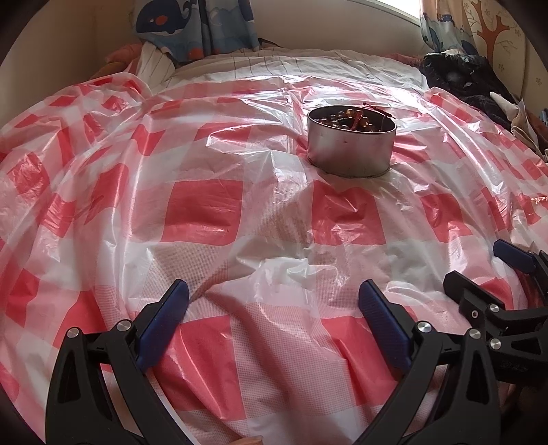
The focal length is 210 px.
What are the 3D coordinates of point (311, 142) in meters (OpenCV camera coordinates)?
(0.041, -0.083, 0.207)

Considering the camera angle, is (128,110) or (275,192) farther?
(128,110)

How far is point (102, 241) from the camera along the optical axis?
0.099 metres

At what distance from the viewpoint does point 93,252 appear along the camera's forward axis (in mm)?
97

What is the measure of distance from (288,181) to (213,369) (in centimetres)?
13.5

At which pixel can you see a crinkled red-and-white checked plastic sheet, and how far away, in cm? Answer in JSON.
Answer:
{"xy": [202, 212], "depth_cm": 14.4}

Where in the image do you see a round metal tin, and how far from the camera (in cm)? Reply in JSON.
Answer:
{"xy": [351, 145], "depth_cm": 17.1}

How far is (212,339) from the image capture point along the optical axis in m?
0.083

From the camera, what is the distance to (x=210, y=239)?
0.134 metres

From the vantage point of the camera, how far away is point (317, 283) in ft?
0.382

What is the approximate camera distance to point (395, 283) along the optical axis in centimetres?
11.6

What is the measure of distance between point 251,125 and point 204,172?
0.093 metres

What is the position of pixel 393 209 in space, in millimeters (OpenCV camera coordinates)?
(101, -11, 155)

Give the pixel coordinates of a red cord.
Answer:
(375, 108)

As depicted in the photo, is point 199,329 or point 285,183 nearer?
point 199,329

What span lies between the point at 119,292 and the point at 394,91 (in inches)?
25.82

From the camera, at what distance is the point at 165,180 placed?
0.160 meters

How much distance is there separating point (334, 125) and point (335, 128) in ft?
0.129

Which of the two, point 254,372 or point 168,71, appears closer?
point 254,372

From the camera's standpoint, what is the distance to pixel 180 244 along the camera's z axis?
0.129m
